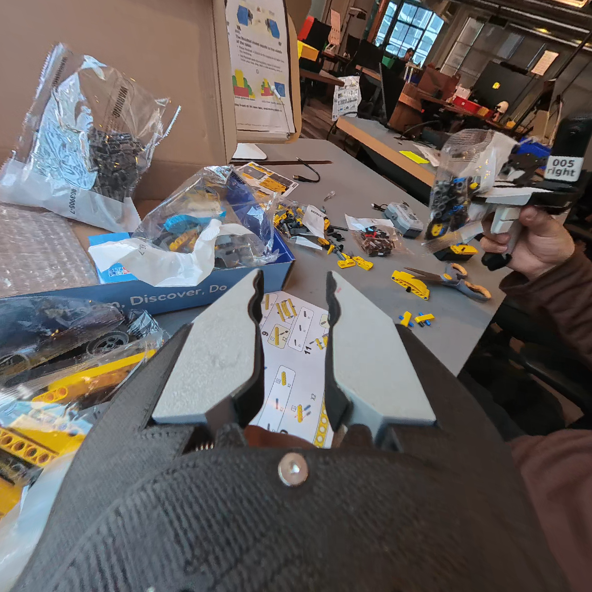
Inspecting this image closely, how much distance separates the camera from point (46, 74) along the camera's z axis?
0.27 metres

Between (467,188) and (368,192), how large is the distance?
1.499 ft

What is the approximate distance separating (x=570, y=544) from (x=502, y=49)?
26.187 feet

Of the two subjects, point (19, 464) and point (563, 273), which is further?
point (563, 273)

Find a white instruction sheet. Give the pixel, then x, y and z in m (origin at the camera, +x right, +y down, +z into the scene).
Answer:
(294, 362), at (-0.001, 0.073, 0.273)

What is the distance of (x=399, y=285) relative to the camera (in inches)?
17.45

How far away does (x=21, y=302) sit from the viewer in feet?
0.54

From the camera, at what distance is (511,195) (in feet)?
0.98

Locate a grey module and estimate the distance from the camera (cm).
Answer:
(403,218), 56.7 cm

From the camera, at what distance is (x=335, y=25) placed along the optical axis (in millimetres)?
4681

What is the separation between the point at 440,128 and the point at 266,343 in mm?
5550

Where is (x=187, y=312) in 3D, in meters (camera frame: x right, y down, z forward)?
(-0.121, 0.018, 0.278)

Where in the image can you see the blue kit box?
(134, 298)

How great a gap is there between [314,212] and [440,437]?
452 mm

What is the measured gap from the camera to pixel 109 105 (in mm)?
290

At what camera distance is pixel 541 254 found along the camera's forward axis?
0.35 m

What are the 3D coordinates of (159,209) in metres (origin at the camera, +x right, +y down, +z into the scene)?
(-0.128, -0.081, 0.232)

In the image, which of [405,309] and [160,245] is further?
[405,309]

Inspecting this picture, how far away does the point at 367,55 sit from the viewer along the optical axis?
11.324ft

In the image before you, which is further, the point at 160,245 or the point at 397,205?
the point at 397,205
